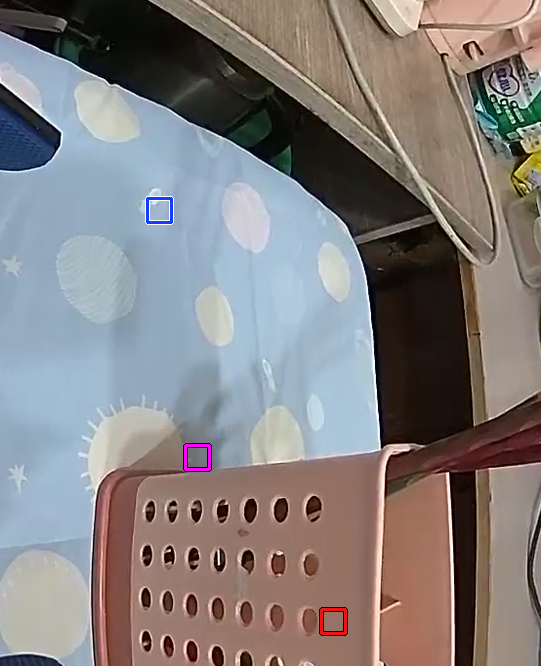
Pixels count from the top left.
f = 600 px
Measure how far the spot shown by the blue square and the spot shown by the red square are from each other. The straight-line distance between the spot shown by the blue square and the spot shown by the red square is 9.6 in.
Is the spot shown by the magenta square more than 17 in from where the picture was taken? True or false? false
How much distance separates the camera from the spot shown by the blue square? Relative to the camera, the spot shown by the blue square sits at a depth of 13.2 in.
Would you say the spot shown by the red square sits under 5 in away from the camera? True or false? false
